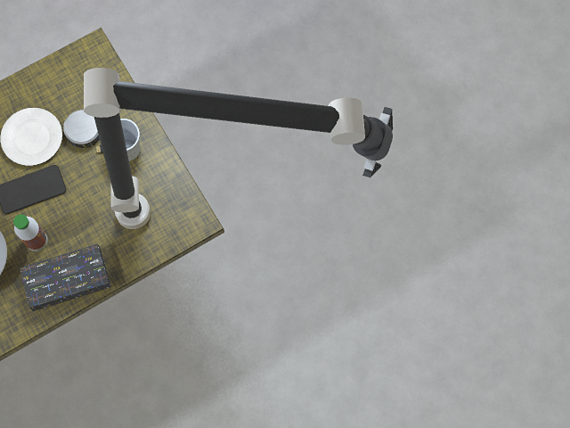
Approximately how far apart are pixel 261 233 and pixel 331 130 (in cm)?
148.7

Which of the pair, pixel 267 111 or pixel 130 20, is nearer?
pixel 267 111

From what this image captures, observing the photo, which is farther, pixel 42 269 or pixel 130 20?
pixel 130 20

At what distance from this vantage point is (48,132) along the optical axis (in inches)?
95.94

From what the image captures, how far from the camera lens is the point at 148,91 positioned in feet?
5.722

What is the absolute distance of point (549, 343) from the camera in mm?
3169

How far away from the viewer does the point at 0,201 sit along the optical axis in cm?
238.3

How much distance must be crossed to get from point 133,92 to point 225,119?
159 millimetres

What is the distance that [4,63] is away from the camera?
344.2 cm

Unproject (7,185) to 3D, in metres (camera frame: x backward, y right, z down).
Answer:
(-2.395, -0.625, -0.065)

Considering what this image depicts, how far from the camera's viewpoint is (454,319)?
3191 mm

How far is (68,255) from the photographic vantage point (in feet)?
7.600

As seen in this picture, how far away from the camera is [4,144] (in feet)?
7.936

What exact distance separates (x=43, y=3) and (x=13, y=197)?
1312 mm

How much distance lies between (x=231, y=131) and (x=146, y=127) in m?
0.940

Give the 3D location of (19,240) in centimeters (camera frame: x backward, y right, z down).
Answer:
(-236.5, -59.1, 5.8)

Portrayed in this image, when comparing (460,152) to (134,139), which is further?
(460,152)
